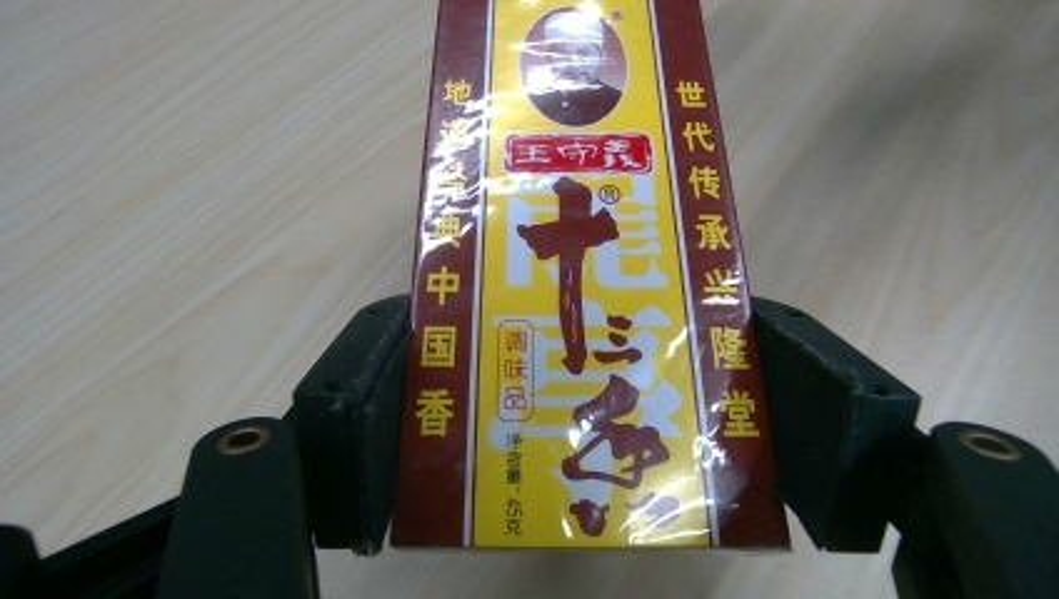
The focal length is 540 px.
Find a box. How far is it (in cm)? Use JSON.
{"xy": [585, 443], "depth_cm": 7.4}
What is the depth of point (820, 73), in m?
0.220
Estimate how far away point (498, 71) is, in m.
0.100
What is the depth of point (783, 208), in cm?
18.7
